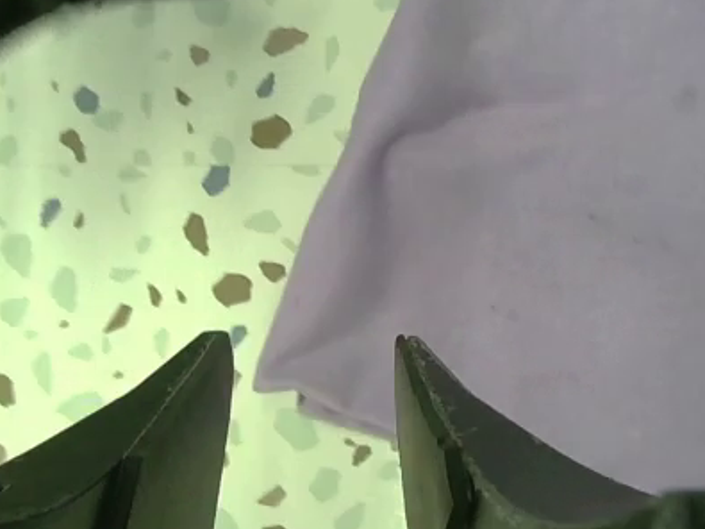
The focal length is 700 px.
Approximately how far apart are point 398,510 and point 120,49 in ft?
0.797

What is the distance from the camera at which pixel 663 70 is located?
257mm

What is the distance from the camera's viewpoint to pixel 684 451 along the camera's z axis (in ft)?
0.840

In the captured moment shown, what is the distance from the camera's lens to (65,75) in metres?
0.334

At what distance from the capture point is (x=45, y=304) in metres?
0.337

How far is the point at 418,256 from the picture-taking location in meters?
0.279

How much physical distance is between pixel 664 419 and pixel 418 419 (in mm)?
191

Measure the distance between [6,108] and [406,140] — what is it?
209 mm

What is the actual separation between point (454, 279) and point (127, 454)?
0.675 ft

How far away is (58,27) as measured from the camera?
33.6 centimetres

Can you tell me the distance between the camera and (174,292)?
0.317m

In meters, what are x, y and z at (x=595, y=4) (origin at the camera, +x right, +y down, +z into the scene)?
(0.094, -0.100, 0.263)

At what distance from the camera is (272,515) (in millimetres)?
303

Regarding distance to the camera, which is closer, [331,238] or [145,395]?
[145,395]

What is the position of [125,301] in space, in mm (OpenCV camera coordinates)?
(-106, 17, 324)

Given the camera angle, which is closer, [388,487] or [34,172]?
[388,487]

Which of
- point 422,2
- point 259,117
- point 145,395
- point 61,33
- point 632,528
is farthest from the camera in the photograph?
point 61,33
